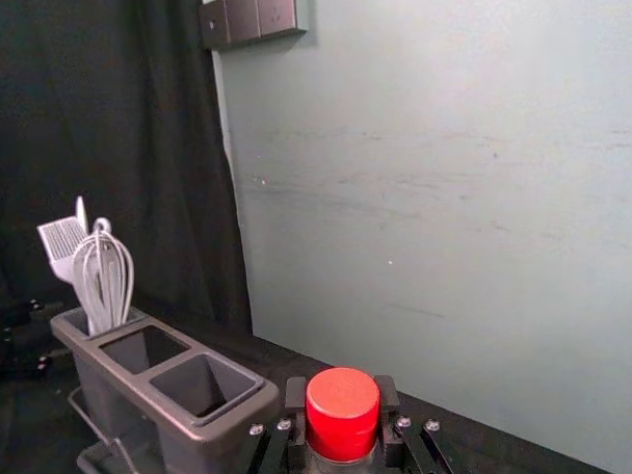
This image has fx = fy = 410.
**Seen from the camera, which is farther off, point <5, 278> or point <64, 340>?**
Point <5, 278>

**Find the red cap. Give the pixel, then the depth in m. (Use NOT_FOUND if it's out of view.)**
<342, 413>, 0.125 m

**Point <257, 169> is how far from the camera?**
0.954 m

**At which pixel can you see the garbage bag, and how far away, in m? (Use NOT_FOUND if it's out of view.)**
NOT_FOUND

